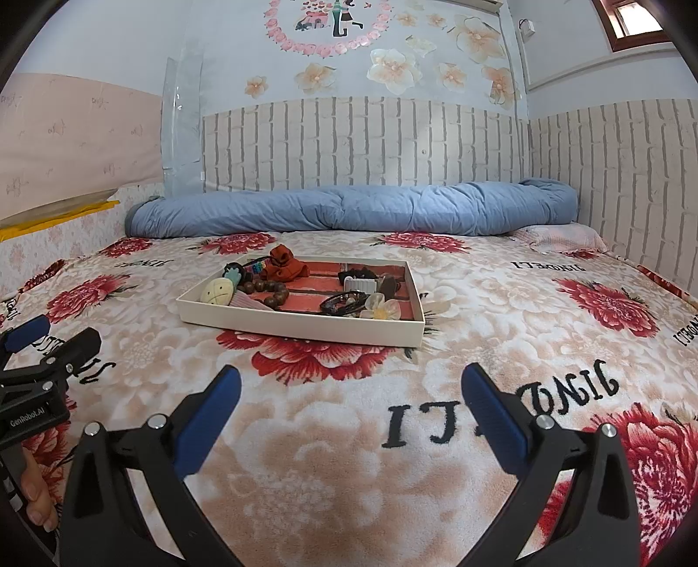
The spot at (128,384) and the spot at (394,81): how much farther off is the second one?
~34.0 inches.
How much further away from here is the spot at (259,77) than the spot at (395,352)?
~29.8 inches.
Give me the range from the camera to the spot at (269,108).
~44.5 inches.
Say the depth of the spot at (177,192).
~49.6 inches.
